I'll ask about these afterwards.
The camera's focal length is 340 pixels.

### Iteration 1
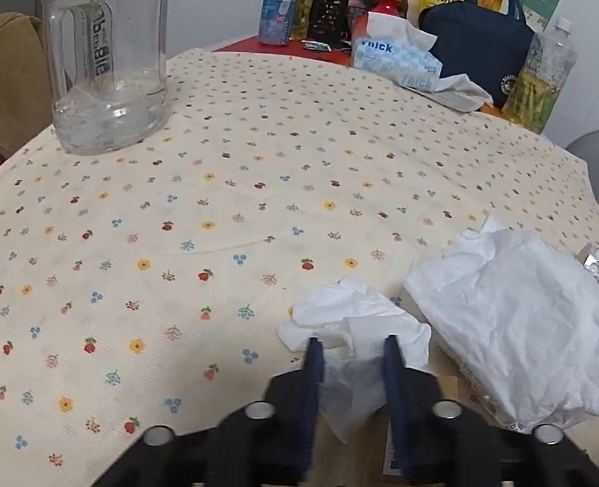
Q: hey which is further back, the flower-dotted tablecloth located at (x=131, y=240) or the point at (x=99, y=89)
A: The farther one is the point at (x=99, y=89).

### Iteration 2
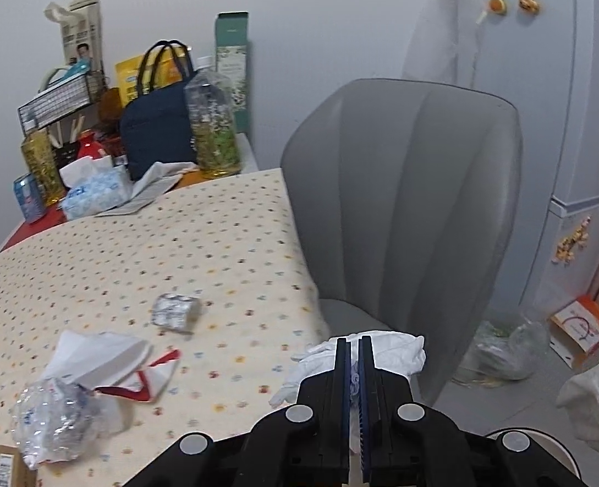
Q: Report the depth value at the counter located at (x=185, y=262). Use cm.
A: It's 40.1cm away.
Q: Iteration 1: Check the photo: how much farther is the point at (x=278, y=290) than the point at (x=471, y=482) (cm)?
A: My estimate is 12.9cm.
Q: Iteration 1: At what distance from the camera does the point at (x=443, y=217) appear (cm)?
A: Looks like 23.9cm.

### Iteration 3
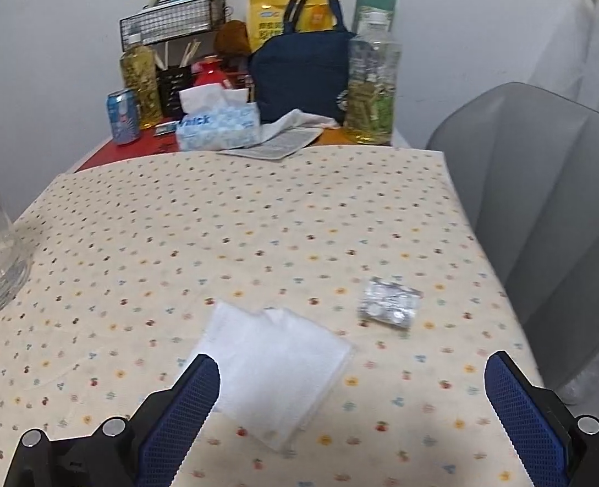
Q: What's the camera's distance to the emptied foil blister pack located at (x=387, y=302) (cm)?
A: Roughly 24.6cm from the viewpoint.
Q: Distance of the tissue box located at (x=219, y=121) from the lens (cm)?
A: Its depth is about 52.3cm.

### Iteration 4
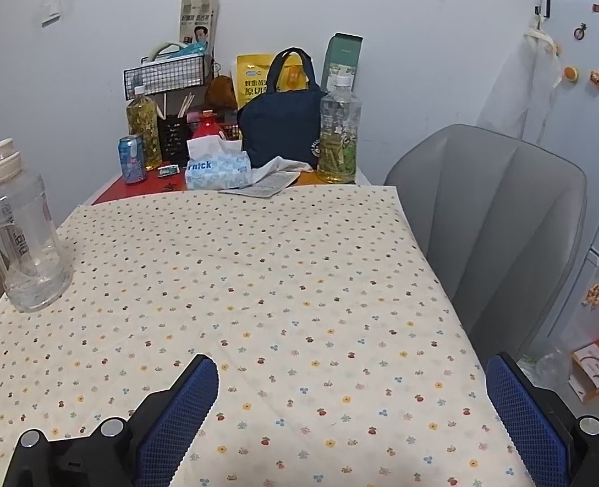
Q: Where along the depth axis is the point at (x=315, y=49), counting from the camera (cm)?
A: Roughly 96.0cm from the viewpoint.
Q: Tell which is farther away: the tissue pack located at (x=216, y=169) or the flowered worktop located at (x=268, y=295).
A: The tissue pack, by depth.
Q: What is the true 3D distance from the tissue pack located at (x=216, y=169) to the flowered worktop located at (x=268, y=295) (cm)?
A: approx 36.9cm
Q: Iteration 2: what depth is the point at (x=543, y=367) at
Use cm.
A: I'd say 90.7cm.
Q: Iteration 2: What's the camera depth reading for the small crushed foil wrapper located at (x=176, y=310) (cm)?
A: 29.2cm or so.
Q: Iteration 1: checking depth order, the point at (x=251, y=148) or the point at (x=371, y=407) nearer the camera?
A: The point at (x=371, y=407) is the nearer one.
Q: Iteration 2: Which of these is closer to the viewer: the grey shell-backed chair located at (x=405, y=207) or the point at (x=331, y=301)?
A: the grey shell-backed chair located at (x=405, y=207)
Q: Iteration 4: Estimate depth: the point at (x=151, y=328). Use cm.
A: That's 35.7cm.
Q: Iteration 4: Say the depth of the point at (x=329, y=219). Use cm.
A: That's 57.8cm.
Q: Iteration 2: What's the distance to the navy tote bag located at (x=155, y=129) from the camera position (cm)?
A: It's roughly 63.5cm from the lens.
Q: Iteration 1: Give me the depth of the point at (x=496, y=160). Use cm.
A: Somewhere near 33.8cm.
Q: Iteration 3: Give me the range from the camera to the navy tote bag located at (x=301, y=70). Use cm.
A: Depth: 56.8cm.
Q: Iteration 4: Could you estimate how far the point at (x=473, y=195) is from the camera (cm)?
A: Roughly 67.7cm from the viewpoint.
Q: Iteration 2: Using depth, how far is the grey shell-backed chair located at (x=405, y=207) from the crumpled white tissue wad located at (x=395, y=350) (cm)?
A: I'd say 46.9cm.
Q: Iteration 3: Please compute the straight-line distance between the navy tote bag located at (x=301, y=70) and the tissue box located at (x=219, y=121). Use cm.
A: It's about 18.3cm.
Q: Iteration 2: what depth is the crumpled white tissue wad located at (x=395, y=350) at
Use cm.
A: It's roughly 13.4cm from the lens.
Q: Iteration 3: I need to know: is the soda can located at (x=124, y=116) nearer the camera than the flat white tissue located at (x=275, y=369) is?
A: nope
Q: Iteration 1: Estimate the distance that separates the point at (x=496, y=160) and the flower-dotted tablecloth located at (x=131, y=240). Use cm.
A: It's about 37.4cm.
